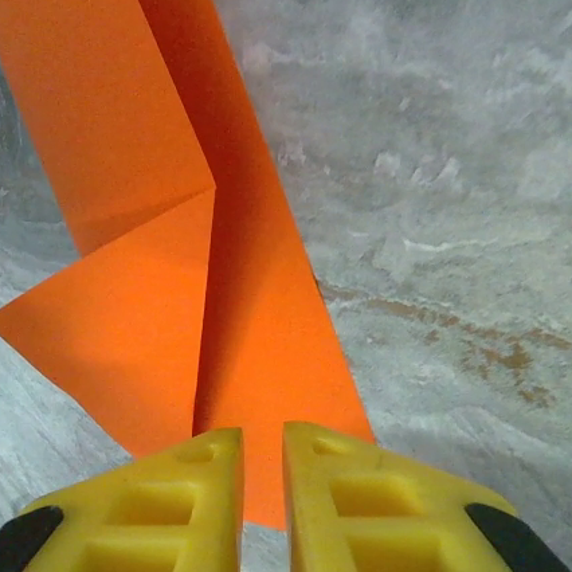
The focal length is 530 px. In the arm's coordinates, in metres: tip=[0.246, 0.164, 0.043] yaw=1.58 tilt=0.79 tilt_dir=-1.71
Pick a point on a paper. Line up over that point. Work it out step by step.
Paper: pixel (271, 318)
Where the gripper would land: (362, 380)
Offset right in the image ≈ -0.025 m
Offset up in the image ≈ 0.007 m
Image right, in the arm's axes = (cos(yaw), sin(yaw)) = (cos(1.58), sin(1.58)) = (-0.009, 1.000)
Image up, in the arm's axes = (-sin(yaw), cos(yaw)) = (-1.000, -0.009)
Move = offset right · image right + offset up · image up = -0.025 · (-0.009, 1.000) + 0.007 · (-1.000, -0.009) = (-0.007, -0.025) m
New position = tip + move = (0.246, 0.164) + (-0.007, -0.025) = (0.239, 0.139) m
Length of the move = √((-0.007)² + (-0.025)²) = 0.026 m
Lined up to begin with (within 0.02 m)? 0.026 ≥ 0.02, so no
